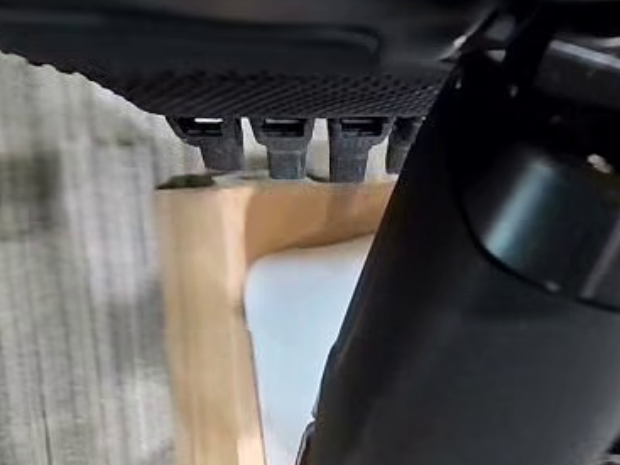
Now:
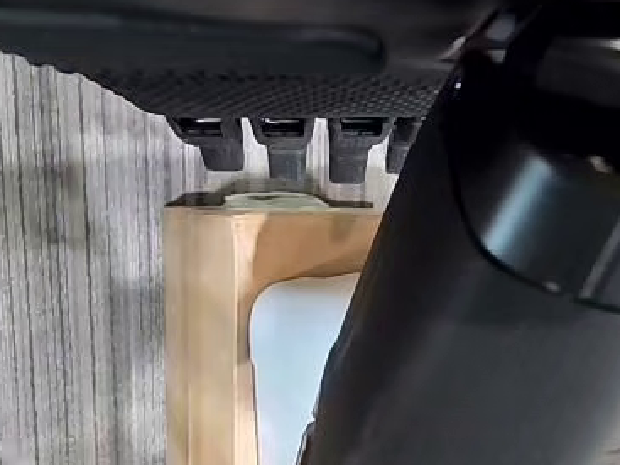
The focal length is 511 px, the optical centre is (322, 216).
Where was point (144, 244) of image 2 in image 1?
[138, 228]
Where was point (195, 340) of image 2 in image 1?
[193, 317]
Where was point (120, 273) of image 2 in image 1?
[116, 257]
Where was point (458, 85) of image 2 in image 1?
on the gripper
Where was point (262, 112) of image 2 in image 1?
on the gripper
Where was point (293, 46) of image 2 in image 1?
on the gripper
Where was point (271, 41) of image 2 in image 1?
on the gripper
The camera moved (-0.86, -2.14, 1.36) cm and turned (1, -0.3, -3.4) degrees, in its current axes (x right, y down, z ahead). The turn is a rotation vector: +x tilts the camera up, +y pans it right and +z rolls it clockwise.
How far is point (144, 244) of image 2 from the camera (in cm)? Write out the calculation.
Match in image 1: (138, 228)
Lens distortion: small
With the camera's turn undone = (138, 228) rotated by (-1, 0.3, 3.4) degrees = (140, 226)
Shift in y = 226 - 244 = -18 px
Pixels from centre = 226 - 216 = 10 px
Depth = (focal length * move down - pixels from centre * move ahead) / shift = (511 * (-2.14) - 10 * 1.36) / (-18) = (-1093.54 - 13.6) / (-18) = -1107.14 / (-18) = 61.5 cm
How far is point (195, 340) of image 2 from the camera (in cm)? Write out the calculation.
Match in image 1: (193, 317)
Lens distortion: small
With the camera's turn undone = (193, 317) rotated by (-1, 0.3, 3.4) degrees = (189, 318)
Shift in y = 318 - 340 = -22 px
Pixels from centre = 318 - 216 = 102 px
Depth = (focal length * move down - pixels from centre * move ahead) / shift = (511 * (-2.14) - 102 * 1.36) / (-22) = (-1093.54 - 138.72) / (-22) = -1232.26 / (-22) = 56.0 cm
